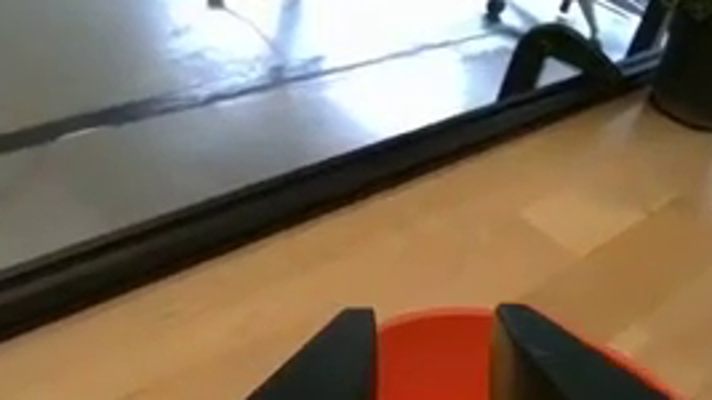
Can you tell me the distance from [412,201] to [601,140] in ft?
0.638

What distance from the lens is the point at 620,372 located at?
84 mm

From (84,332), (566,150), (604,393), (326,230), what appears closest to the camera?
(604,393)

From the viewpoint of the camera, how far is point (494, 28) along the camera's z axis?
11.087 feet

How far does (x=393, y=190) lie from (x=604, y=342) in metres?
0.149

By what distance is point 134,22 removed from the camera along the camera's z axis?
2702 mm

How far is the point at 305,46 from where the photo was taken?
111.78 inches

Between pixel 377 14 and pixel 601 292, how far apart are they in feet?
9.347

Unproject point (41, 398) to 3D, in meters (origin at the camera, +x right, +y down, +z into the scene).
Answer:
(-0.121, 0.076, 0.331)

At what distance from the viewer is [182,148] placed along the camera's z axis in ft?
7.162

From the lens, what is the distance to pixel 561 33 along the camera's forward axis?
0.683 m

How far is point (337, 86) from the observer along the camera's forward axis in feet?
8.758

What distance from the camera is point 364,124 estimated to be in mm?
2498

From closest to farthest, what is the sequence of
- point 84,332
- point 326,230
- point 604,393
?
1. point 604,393
2. point 84,332
3. point 326,230

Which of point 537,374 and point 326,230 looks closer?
point 537,374

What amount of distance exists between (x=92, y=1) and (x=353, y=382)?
2.880 meters

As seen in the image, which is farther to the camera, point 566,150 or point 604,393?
point 566,150

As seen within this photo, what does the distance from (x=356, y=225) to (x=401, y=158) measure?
2.60 inches

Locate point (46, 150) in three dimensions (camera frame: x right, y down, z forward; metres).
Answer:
(-0.729, -0.117, 2.033)

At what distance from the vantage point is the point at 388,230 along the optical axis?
475 millimetres

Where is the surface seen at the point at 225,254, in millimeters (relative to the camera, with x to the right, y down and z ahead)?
(-64, 27, 428)

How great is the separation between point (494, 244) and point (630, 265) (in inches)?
3.27
